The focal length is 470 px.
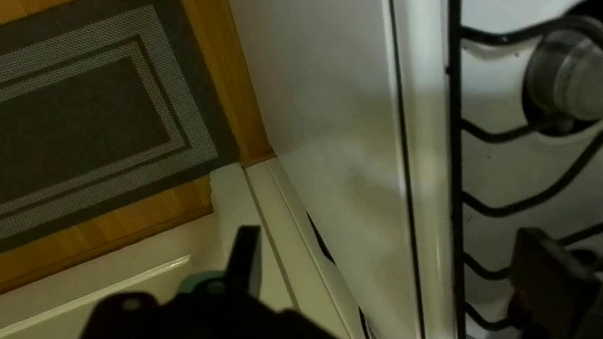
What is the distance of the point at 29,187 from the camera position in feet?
3.826

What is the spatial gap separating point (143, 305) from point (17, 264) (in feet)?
4.596

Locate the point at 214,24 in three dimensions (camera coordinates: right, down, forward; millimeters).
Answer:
(-205, -342, 1122)

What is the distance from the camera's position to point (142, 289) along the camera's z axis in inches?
45.36

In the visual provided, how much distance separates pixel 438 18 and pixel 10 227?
4.166 feet

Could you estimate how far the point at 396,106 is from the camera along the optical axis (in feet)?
1.065

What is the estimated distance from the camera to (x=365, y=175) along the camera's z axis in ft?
1.506

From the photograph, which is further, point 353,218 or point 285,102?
point 285,102

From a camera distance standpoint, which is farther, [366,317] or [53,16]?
[53,16]

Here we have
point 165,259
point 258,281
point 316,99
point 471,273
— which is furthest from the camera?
point 165,259

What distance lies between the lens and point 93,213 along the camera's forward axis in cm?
124.9

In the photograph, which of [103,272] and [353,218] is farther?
[103,272]

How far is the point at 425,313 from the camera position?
0.411 meters

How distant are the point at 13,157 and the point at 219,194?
49.8 centimetres

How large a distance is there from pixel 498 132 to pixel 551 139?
0.051 meters

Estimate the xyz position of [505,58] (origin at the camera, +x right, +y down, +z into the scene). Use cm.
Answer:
(13.4, -7.3, 31.5)

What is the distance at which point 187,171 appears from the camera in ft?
4.174

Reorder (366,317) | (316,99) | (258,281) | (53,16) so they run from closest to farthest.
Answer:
(258,281) → (316,99) → (366,317) → (53,16)

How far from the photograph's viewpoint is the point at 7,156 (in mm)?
1116

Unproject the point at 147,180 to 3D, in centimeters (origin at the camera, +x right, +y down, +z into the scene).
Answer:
(-41.2, 2.9, 125.0)

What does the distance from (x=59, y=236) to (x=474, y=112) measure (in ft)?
4.078

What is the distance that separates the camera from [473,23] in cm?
28.7

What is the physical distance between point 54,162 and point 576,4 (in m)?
1.156
